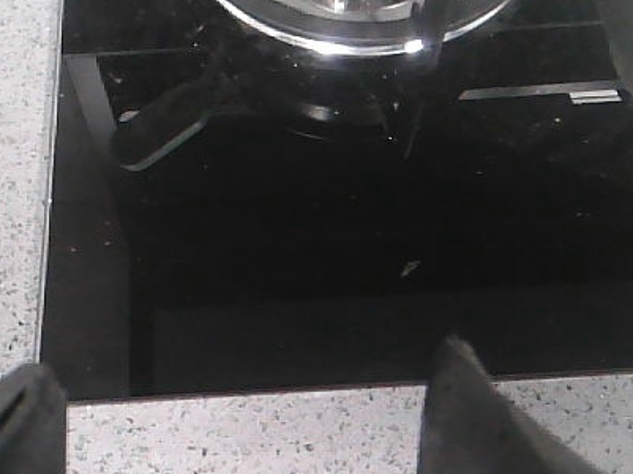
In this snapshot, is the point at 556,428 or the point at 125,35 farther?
the point at 125,35

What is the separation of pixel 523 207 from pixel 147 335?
16.2cm

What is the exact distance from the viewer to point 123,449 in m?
0.277

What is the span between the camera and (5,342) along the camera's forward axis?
11.57 inches

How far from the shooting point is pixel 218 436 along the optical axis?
0.281 metres

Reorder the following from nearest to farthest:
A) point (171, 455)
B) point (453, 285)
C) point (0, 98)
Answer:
point (171, 455)
point (453, 285)
point (0, 98)

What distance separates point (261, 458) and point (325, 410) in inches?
1.17

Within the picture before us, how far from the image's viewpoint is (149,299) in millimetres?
303

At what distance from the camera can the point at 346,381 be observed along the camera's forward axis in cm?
29.2

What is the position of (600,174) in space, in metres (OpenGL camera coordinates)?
(0.119, 0.026, -0.337)

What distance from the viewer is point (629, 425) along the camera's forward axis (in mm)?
293

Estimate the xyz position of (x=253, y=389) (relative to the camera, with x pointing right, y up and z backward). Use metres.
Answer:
(-0.024, -0.057, -0.289)

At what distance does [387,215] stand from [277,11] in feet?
0.367

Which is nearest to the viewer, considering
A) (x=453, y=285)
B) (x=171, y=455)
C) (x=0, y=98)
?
(x=171, y=455)

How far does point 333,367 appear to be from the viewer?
0.294m

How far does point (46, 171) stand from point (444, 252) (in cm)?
17.3

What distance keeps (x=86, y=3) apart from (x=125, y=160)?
0.310ft

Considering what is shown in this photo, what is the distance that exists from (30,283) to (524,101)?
0.227 m

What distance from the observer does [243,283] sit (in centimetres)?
30.8

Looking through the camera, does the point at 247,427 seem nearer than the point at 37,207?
Yes

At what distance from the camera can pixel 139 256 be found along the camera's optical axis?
12.28 inches

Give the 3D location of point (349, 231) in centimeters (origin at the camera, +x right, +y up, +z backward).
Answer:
(1.4, 0.2, -32.0)

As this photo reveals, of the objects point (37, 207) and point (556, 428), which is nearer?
point (556, 428)
